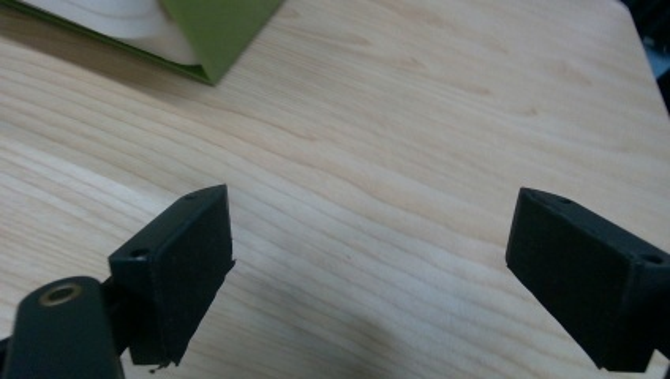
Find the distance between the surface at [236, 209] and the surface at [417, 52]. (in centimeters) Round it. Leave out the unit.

16

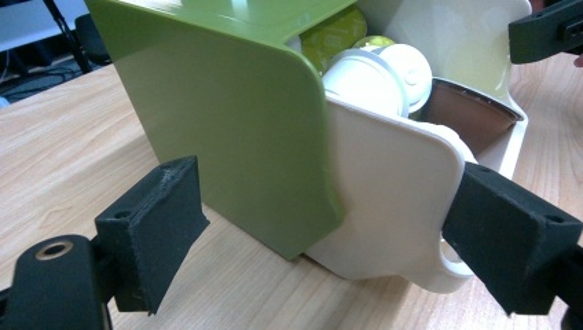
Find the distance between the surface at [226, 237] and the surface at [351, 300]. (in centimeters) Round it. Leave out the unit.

8

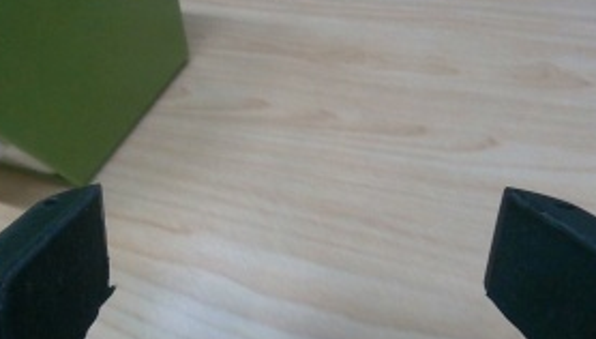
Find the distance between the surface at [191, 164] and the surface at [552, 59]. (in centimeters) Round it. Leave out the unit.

21

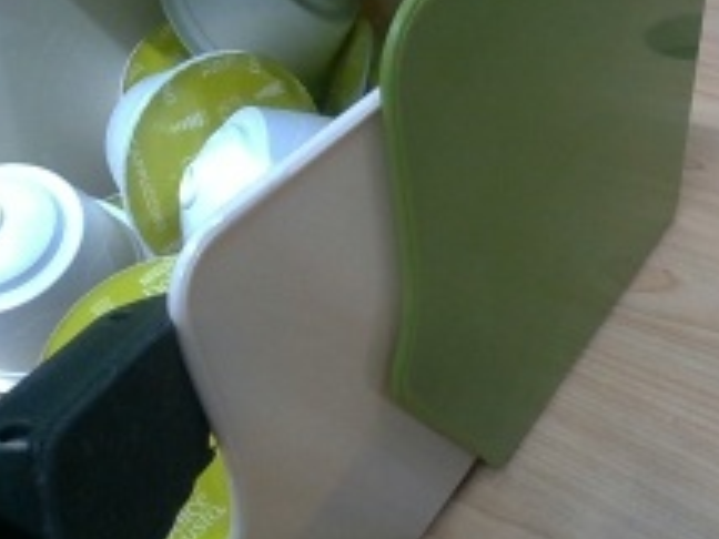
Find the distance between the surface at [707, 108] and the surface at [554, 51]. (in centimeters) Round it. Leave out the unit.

19

